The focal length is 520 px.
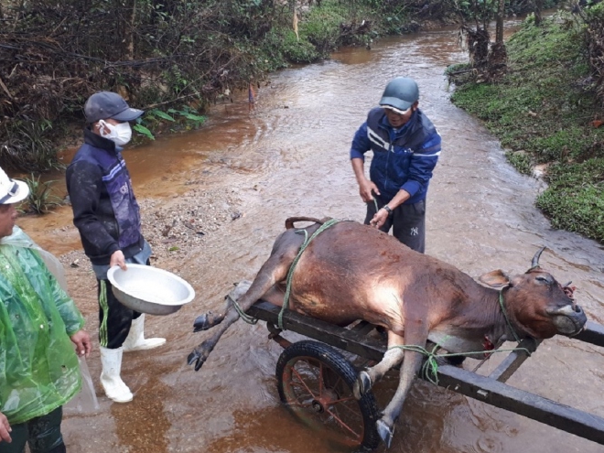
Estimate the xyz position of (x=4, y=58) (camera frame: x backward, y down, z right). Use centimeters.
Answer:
(-833, -264, -467)

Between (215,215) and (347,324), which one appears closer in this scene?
(347,324)

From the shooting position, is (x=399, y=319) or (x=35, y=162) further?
(x=35, y=162)

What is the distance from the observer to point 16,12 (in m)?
9.26

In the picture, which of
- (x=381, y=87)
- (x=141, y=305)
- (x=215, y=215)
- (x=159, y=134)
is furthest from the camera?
(x=381, y=87)

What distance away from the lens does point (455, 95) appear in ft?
39.9

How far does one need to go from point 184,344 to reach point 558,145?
668 centimetres

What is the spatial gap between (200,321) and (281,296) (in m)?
0.63

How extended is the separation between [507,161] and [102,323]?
6.99 meters

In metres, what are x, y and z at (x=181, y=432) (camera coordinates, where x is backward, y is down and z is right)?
(-3.61, 1.42, -0.83)

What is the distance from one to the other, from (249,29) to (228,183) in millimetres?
8271

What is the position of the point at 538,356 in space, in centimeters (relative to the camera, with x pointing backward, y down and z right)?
(-421, 108, 197)

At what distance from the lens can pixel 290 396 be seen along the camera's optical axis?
11.8ft

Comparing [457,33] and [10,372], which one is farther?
[457,33]

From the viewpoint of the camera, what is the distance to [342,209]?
709cm

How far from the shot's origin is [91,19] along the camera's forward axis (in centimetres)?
964

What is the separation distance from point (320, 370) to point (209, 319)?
803 millimetres

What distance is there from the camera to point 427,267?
3.35 meters

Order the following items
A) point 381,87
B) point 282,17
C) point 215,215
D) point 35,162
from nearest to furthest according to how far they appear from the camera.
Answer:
point 215,215 → point 35,162 → point 381,87 → point 282,17

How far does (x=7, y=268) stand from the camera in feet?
7.98

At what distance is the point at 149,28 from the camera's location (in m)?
10.7

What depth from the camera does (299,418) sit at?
11.9 feet

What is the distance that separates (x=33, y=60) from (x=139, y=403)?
6.85 meters
